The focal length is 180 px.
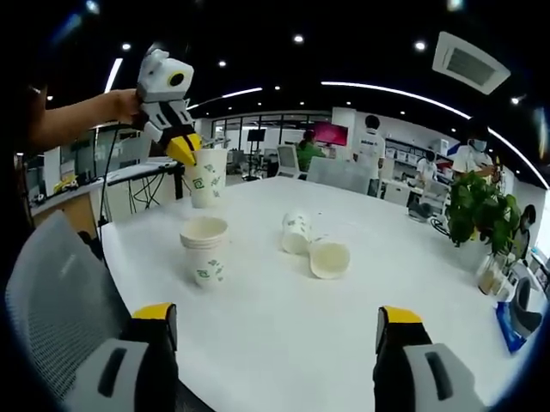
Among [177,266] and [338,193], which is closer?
[177,266]

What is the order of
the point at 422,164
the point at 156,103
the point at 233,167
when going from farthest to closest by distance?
the point at 233,167 > the point at 422,164 > the point at 156,103

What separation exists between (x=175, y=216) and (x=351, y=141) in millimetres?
4905

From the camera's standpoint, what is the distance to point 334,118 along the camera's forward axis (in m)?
4.250

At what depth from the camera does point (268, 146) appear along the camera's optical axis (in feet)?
17.081

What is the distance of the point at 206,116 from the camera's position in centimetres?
545.1

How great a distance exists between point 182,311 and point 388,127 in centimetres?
543.4

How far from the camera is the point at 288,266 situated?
0.342 meters

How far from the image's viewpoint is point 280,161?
2.262 m

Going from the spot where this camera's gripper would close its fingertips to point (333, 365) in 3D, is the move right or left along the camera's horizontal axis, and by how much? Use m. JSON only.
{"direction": "right", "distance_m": 0.057}

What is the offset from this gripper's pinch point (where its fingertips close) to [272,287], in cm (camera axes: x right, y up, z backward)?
(-1.7, -5.3, -15.5)

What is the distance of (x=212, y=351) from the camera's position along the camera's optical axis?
6.46 inches

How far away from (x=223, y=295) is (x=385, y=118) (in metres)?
5.458

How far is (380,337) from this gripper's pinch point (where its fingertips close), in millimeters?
73

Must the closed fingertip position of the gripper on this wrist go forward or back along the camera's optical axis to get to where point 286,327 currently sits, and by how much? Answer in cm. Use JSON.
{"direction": "forward", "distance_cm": 8.5}

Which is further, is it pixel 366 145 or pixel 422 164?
pixel 422 164

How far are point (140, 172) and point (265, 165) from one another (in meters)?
4.775

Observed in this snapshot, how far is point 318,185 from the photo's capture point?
3.756ft

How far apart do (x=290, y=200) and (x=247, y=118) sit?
556.2 cm

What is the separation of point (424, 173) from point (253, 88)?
171.65 inches

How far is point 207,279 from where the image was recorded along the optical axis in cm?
25.4

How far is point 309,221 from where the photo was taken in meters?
0.416

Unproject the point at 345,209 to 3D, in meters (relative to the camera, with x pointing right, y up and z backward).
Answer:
(0.293, 0.050, -0.720)

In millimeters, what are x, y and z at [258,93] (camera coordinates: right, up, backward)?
(-516, 3733, -4260)

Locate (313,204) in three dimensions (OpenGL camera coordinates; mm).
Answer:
(154, 70, -736)

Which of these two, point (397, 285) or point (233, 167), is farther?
point (233, 167)

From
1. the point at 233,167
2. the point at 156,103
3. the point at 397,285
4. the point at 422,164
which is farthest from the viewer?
the point at 233,167
